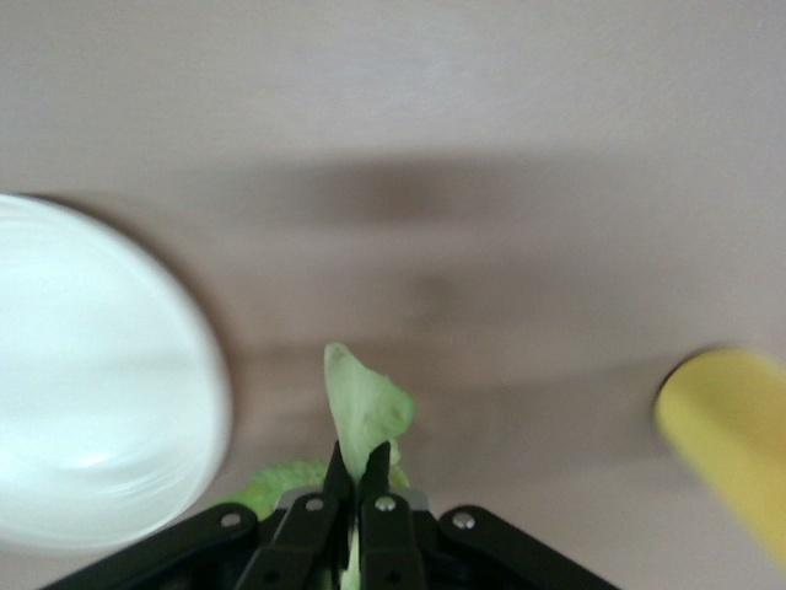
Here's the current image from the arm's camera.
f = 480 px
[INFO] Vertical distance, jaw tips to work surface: 9.3 cm
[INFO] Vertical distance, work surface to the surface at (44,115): 0.0 cm
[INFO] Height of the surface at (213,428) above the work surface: 1.7 cm
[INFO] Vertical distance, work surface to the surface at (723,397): 3.3 cm
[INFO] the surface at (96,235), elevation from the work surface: 1.8 cm
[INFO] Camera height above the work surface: 22.8 cm
